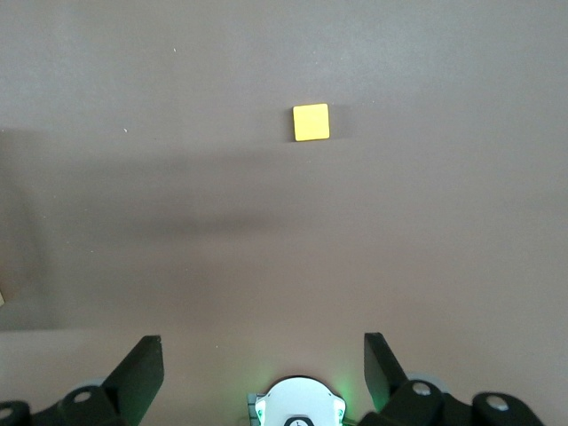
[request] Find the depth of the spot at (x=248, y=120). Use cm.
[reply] 54.9 cm
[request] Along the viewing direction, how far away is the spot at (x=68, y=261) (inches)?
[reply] 25.2 in
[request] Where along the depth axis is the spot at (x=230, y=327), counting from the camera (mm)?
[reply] 675 mm
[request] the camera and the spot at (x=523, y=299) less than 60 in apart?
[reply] yep
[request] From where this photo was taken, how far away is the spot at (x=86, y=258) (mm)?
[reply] 637 mm
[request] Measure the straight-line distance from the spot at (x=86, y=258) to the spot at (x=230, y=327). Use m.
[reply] 0.301 m
